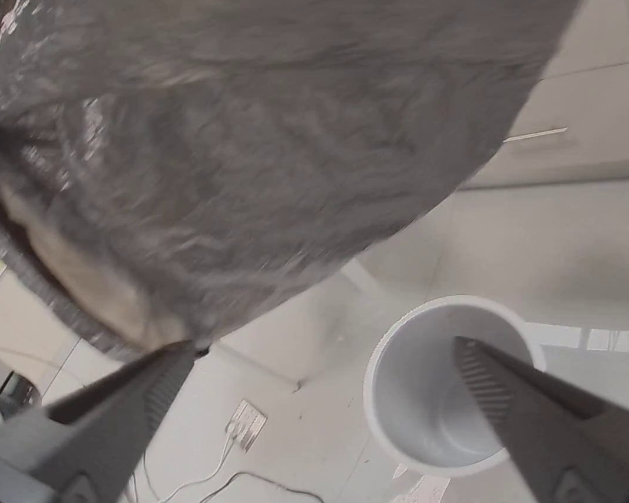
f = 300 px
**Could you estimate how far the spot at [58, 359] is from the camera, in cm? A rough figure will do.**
199 centimeters

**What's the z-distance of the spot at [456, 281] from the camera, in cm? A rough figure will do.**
69 centimeters

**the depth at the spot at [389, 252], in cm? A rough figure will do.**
88 centimeters

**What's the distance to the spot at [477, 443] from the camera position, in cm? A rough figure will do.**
46 centimeters

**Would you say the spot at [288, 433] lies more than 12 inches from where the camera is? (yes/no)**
yes

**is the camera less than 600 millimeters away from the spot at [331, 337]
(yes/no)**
no

